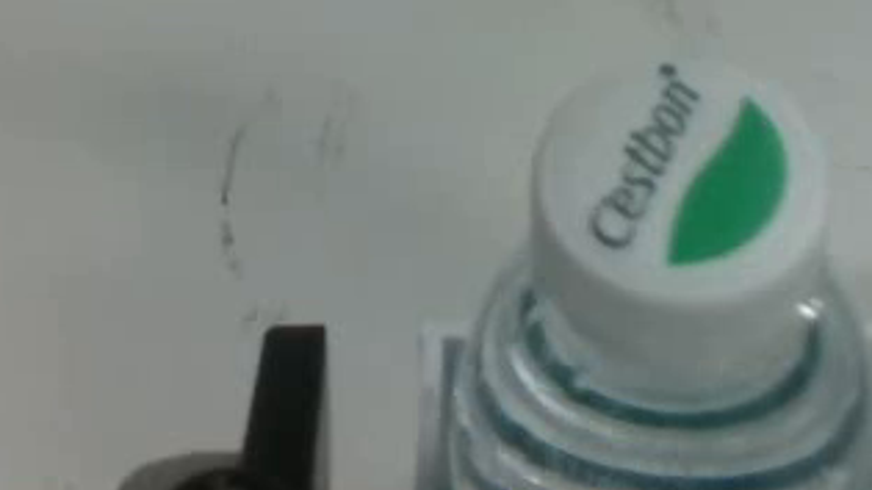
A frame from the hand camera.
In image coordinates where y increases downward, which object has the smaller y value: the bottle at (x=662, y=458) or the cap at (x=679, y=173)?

the cap

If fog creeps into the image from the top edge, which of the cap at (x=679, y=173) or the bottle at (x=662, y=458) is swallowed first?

the cap

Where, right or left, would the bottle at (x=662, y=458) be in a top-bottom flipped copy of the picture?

right

